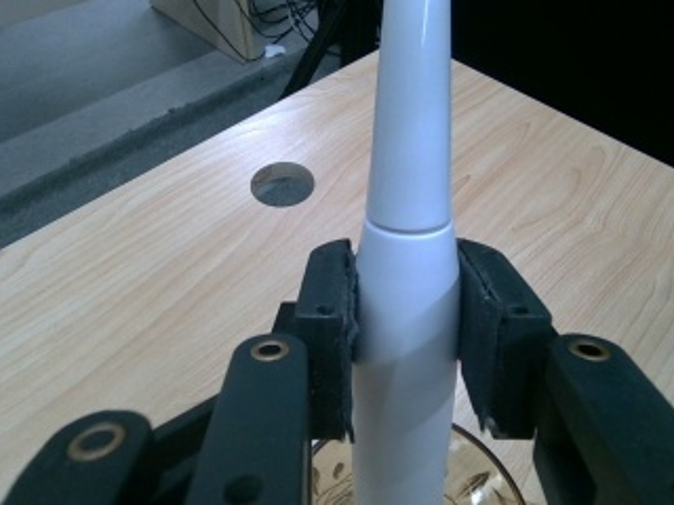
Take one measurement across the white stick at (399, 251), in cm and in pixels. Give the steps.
True size ≈ 1.9 cm
Edge pixels: (359, 251), (456, 253)
Size in pixels = √((456 − 359)² + (253 − 251)²) = 97 px
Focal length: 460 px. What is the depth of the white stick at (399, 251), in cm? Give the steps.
Depth = focal length × true size ÷ size in pixels = 460 × 1.9 ÷ 97 = 9.0 cm
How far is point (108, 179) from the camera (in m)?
1.17
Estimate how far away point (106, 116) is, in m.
1.31
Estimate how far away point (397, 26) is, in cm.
8.0
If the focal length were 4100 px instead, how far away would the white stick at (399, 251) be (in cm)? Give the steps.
Depth = focal length × true size ÷ size in pixels = 4100 × 1.9 ÷ 97 = 80.3 cm
